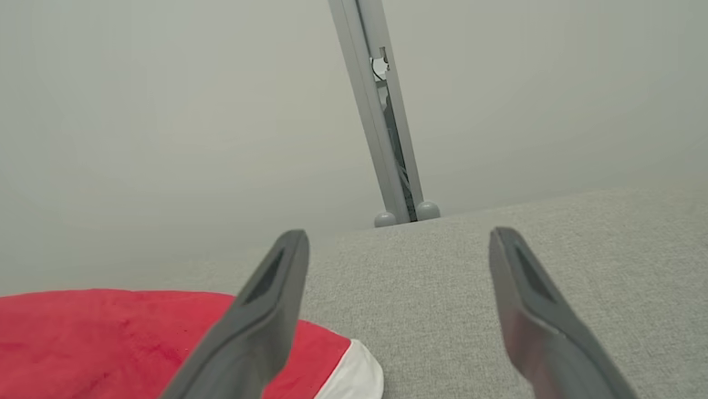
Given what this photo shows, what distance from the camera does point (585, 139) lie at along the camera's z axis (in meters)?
0.669

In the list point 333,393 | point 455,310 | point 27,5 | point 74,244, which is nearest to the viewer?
point 333,393

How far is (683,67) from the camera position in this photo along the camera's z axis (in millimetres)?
596

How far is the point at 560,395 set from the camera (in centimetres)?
6.9

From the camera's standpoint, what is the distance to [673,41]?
0.583m

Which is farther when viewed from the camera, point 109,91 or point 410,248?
point 109,91

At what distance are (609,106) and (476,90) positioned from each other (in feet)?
0.669

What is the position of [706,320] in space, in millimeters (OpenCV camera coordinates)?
(201, 70, 242)

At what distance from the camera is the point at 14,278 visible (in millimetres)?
913

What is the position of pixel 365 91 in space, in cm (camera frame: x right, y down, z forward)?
(1.6, -16.7, 67.8)

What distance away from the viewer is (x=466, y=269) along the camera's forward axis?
1.138 ft

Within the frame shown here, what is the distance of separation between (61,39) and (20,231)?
38.3cm

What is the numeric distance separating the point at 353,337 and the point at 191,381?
0.813ft

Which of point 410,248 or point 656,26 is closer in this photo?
point 410,248

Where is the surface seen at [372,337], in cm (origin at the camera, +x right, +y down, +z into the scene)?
(1.2, 9.1, 30.4)

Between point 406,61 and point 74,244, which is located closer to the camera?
point 406,61

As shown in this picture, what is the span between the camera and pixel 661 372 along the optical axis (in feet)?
0.725

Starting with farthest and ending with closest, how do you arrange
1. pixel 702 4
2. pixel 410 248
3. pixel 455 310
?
pixel 702 4 > pixel 410 248 > pixel 455 310

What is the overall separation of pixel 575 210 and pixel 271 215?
52.3cm

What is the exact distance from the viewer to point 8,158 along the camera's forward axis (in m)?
0.790

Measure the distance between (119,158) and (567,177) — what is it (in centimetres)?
74.0

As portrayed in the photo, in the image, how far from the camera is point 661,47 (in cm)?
58.9

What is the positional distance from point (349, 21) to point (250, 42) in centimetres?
15.1
